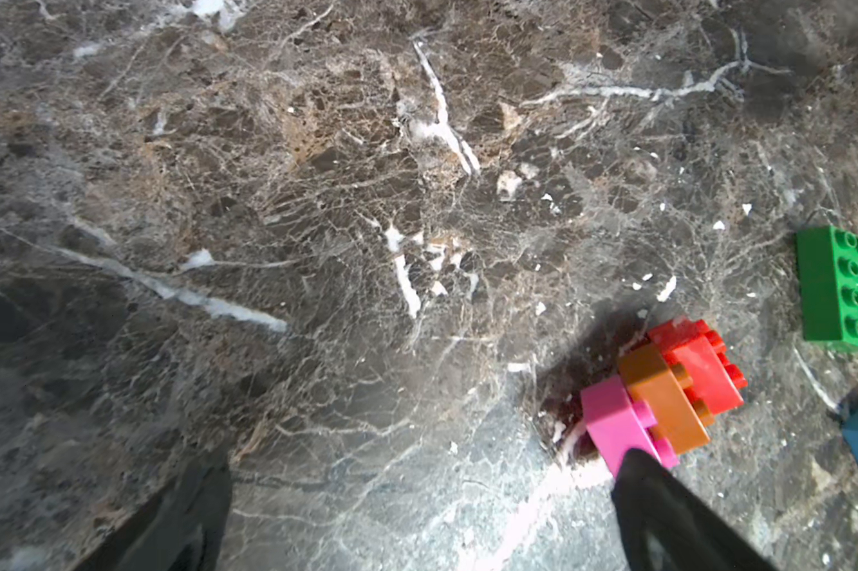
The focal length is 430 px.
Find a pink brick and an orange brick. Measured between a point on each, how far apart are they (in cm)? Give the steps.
Pink brick: at (620, 418), depth ≈ 17.2 cm
Orange brick: at (654, 384), depth ≈ 17.9 cm
Difference across the image ≈ 2.0 cm
Depth difference = 17.9 - 17.2 = 0.7 cm
Total distance = sqrt(difference across the image^2 + depth difference^2) = sqrt(2.0^2 + 0.7^2) = 2.1 cm
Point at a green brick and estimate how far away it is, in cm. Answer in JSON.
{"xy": [839, 276], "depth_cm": 24.7}
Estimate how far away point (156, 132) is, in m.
0.177
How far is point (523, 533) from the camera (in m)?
0.180
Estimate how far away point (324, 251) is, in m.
0.185
